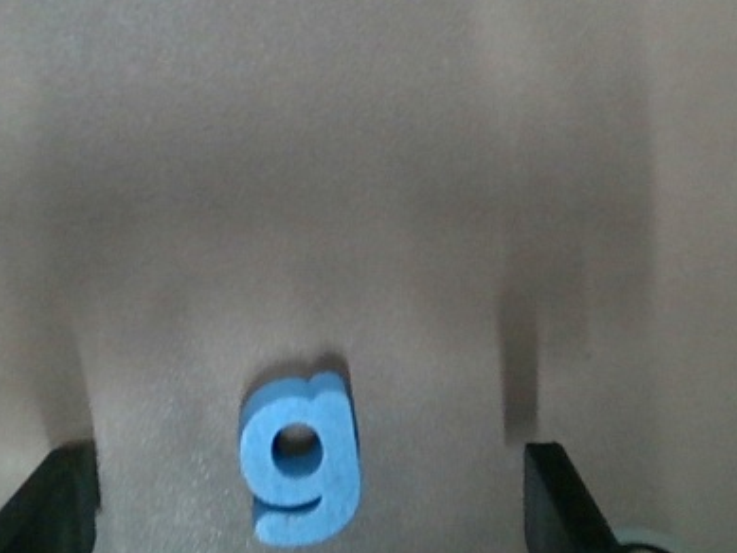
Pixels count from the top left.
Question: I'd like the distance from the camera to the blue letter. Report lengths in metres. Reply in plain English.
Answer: Approximately 0.147 m.

